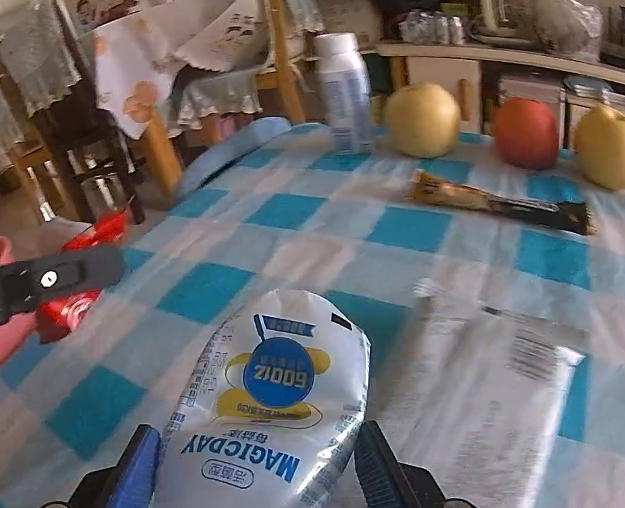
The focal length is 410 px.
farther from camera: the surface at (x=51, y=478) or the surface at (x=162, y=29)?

the surface at (x=162, y=29)

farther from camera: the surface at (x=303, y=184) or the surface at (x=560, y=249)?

the surface at (x=303, y=184)

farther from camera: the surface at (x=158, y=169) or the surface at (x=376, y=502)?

the surface at (x=158, y=169)

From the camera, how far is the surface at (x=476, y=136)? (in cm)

about 44.4 centimeters

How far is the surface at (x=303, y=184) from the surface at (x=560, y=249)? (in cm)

about 23.8 centimeters

